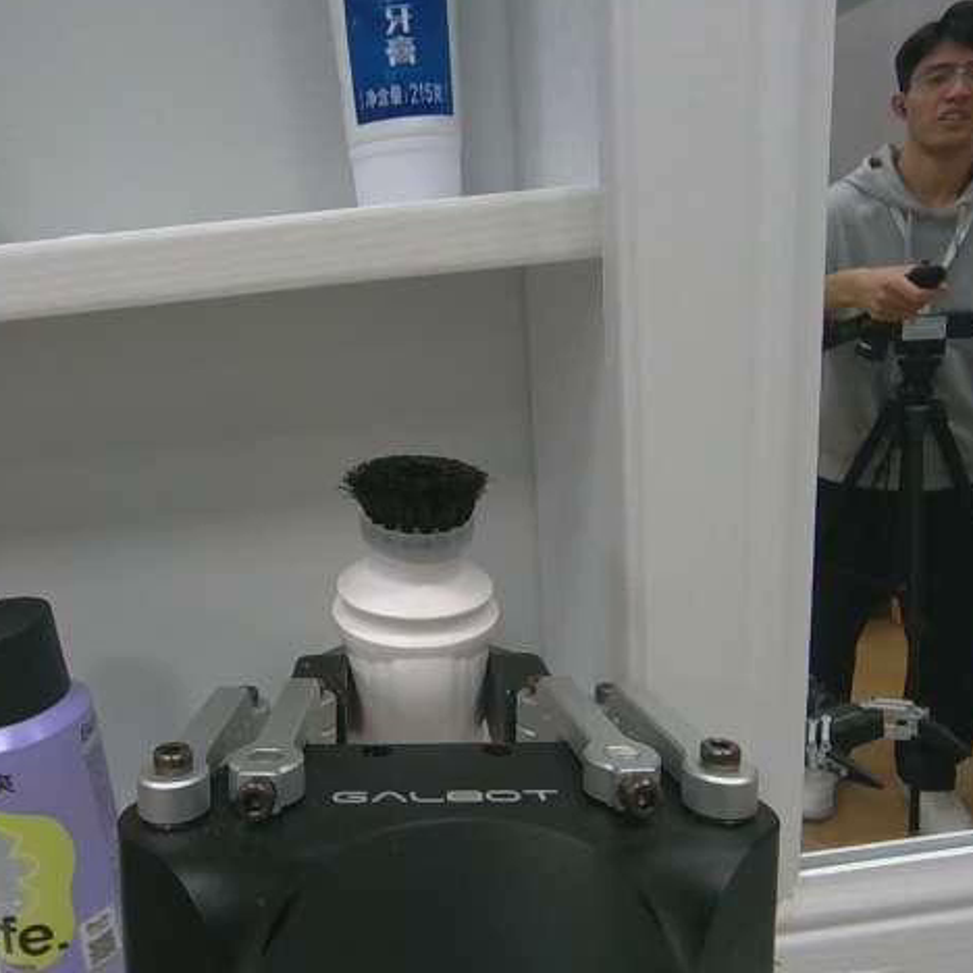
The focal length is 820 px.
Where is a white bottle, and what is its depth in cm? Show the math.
Location: (393, 21)
Opposite edges: (342, 90), (456, 86)
Apparent span = sqrt((456 - 342)^2 + (90 - 86)^2) = 114 px
Physical span ≈ 3.2 cm
Depth = focal length * physical span / apparent span = 820 * 3.2 / 114 = 23.0 cm
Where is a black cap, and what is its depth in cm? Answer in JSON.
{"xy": [1, 662], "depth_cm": 22.8}
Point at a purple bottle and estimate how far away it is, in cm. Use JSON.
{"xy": [19, 745], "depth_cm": 22.8}
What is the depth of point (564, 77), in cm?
20.5
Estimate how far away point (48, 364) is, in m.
0.286
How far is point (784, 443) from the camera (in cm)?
19.6
